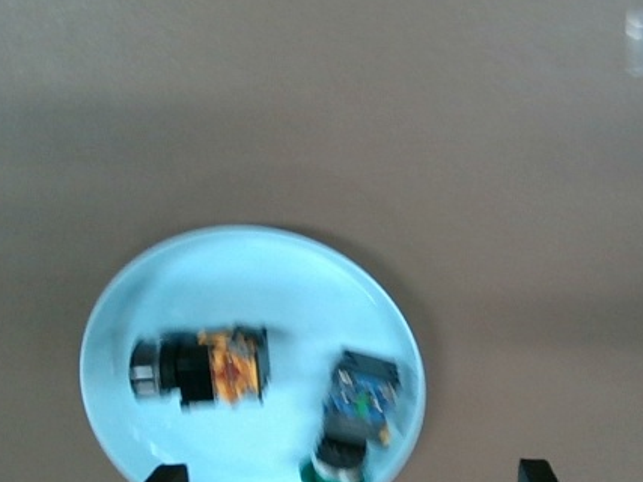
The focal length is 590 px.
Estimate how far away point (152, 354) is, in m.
0.302
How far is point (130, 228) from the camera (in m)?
0.309
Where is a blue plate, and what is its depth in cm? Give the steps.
Position in the image: (273, 279)
Endpoints: (106, 290), (402, 466)
Span in pixels = sqrt((402 - 106)^2 + (466 - 290)^2) = 344 px
Actual span ≈ 18.7 cm
Depth = focal length * actual span / span in pixels = 590 * 18.7 / 344 = 32.1 cm
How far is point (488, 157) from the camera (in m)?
0.300
